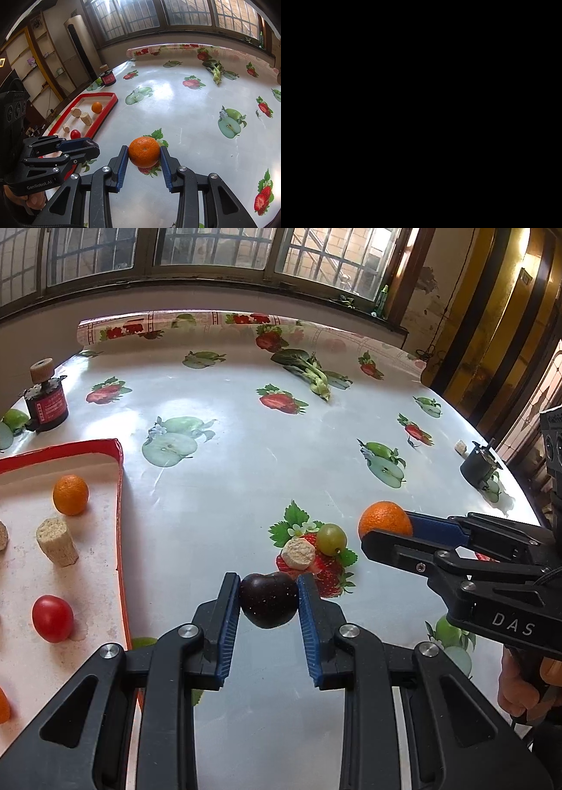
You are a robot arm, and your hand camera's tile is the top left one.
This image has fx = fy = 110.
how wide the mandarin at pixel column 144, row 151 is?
Maybe 3.4 cm.
